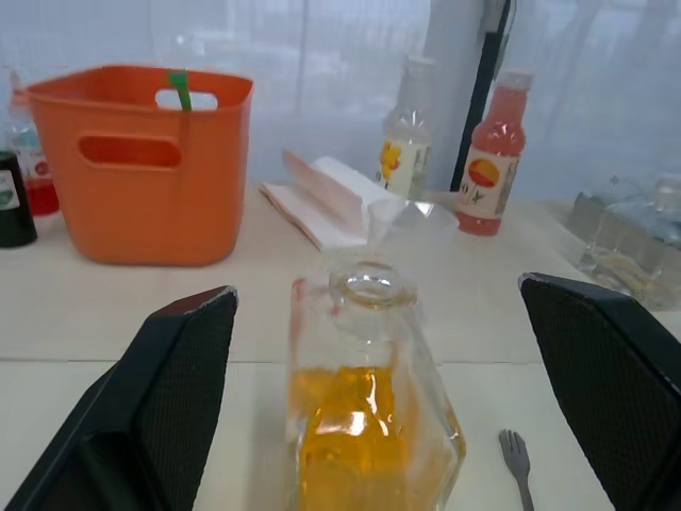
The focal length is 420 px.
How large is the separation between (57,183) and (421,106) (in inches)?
14.91

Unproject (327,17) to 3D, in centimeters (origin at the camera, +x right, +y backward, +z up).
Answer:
(-2.0, -67.4, 38.0)

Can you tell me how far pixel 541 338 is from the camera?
91 mm

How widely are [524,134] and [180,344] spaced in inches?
20.32

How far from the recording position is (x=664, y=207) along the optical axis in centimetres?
40.7

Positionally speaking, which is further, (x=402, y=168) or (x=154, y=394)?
(x=402, y=168)

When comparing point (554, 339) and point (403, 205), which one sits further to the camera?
point (403, 205)

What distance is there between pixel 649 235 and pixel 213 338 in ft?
1.515

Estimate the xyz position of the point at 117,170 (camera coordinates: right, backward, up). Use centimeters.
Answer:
(-18.1, -34.3, 6.8)

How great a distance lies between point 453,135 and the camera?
0.776 m

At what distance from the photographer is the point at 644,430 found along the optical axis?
0.204 feet

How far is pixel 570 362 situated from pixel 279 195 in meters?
0.495

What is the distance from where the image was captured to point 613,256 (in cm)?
44.3

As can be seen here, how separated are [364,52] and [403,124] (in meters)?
0.275

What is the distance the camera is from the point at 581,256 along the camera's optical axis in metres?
0.525

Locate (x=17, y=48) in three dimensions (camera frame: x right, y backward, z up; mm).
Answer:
(-480, -628, 308)

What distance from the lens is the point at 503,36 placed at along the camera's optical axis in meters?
0.695

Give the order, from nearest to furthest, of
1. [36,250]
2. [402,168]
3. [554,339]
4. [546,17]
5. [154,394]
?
[154,394] < [554,339] < [36,250] < [402,168] < [546,17]

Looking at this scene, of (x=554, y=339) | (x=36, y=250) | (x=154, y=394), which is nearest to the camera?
(x=154, y=394)

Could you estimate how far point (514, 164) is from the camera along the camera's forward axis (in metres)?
0.505

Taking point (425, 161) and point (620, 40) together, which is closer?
point (425, 161)

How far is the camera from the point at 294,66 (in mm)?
699

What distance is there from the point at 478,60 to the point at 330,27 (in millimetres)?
261
